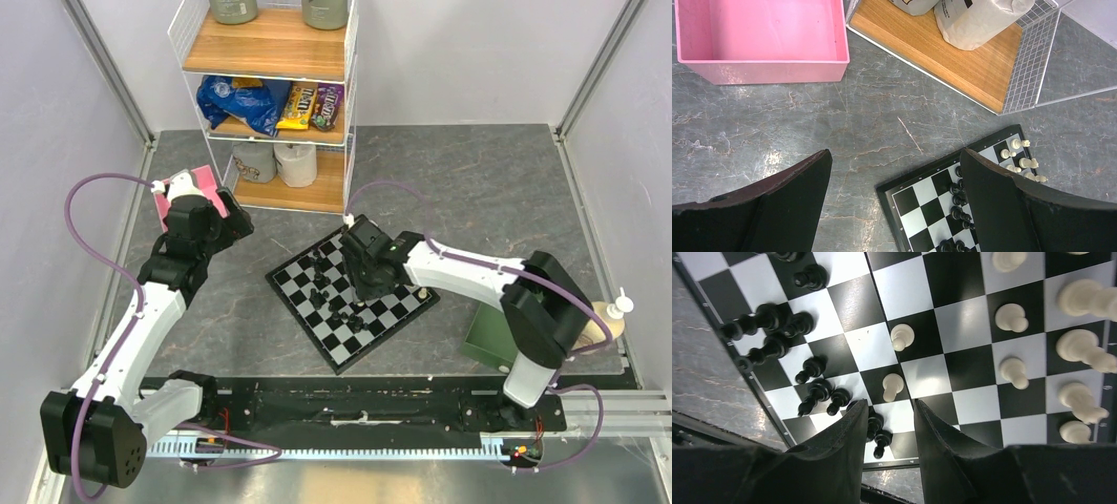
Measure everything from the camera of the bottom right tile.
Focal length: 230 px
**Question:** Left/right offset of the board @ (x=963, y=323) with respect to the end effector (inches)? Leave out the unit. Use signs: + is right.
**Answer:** 1.9

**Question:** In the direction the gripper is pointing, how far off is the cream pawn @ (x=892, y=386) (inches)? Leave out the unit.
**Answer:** 0.8

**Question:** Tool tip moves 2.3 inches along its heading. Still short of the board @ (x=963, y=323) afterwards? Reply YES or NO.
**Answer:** NO

